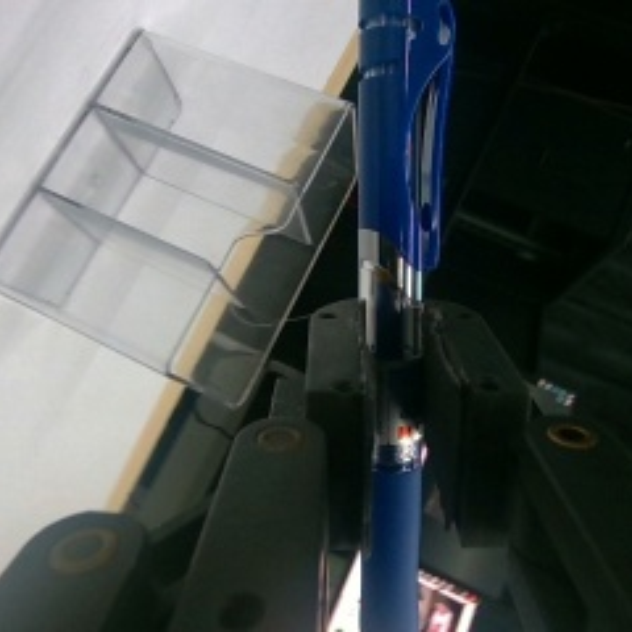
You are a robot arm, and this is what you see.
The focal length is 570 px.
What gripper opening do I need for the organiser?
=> ~114 mm
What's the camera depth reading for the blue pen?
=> ~83 mm
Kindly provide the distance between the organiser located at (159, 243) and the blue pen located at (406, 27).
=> ~152 mm
